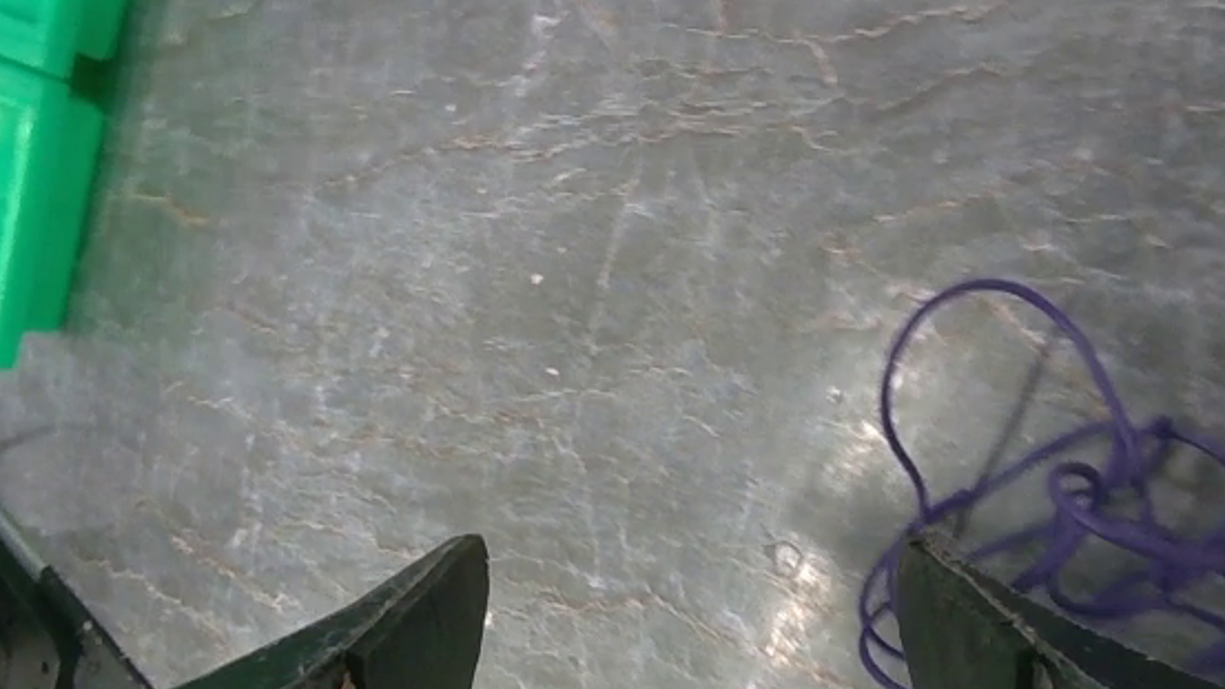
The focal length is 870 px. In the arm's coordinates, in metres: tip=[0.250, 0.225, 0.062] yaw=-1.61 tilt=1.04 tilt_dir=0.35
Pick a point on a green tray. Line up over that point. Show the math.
Green tray: pixel (47, 129)
Spot straight below the gripper: (812, 543)
Offset right in the image ≈ -0.302 m
Offset up in the image ≈ 0.152 m
Image right, in the arm's axes = (cos(yaw), sin(yaw)) = (cos(-1.61), sin(-1.61)) = (-0.039, -0.999)
Image up, in the arm's axes = (-sin(yaw), cos(yaw)) = (0.999, -0.039)
Move = offset right * image right + offset up * image up = -0.302 * (-0.039, -0.999) + 0.152 * (0.999, -0.039) = (0.164, 0.296) m
Goal = tip + move = (0.250, 0.225) + (0.164, 0.296) = (0.414, 0.521) m
Length of the move = sqrt(0.164^2 + 0.296^2) = 0.338 m
Lined up before moving (within 0.02 m)? 0.338 >= 0.02, so no
